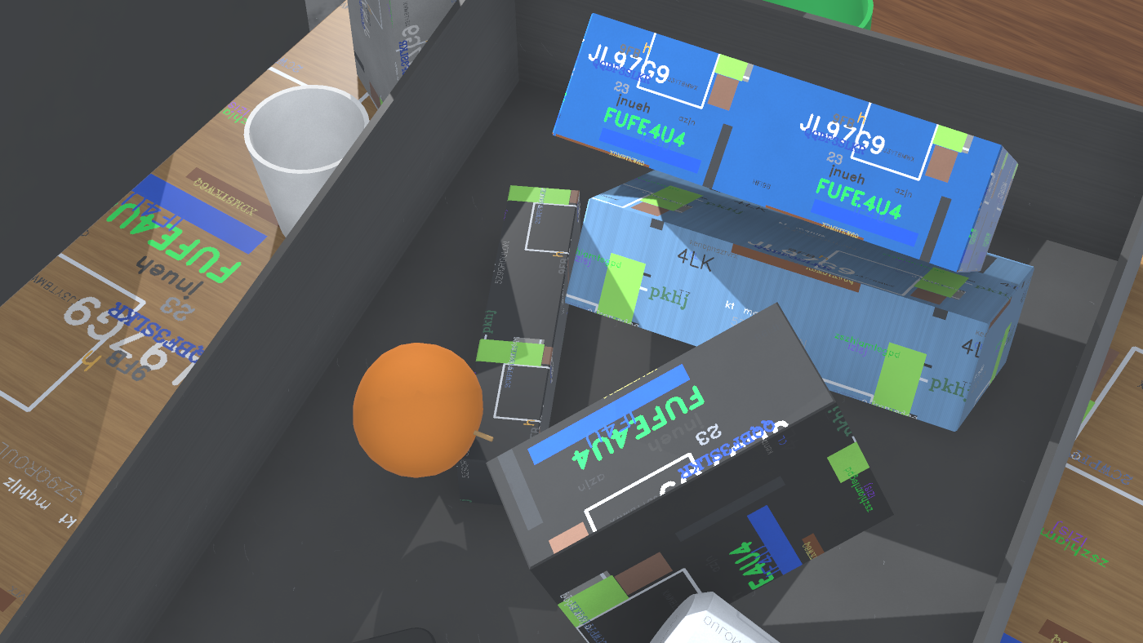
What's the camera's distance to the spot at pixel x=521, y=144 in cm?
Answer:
129.4
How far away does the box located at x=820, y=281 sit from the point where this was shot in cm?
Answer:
104.5
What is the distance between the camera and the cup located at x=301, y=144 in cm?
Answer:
124.9
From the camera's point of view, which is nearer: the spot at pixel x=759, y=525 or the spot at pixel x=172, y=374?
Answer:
spot at pixel x=759, y=525
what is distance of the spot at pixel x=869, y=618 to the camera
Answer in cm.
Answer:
107.2
